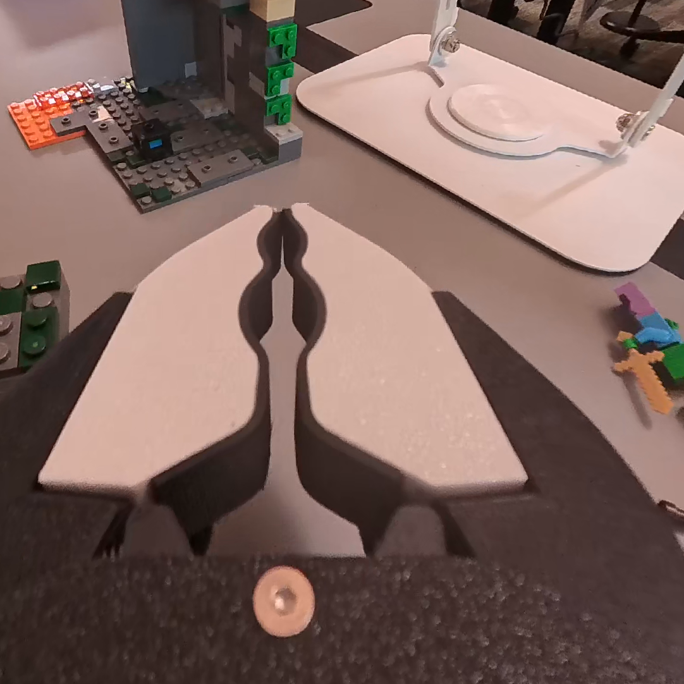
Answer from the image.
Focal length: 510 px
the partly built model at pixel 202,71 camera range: 28.9 cm
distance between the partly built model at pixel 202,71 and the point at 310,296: 26.5 cm
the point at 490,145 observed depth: 29.3 cm
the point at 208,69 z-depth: 28.1 cm
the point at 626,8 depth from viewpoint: 240.0 cm
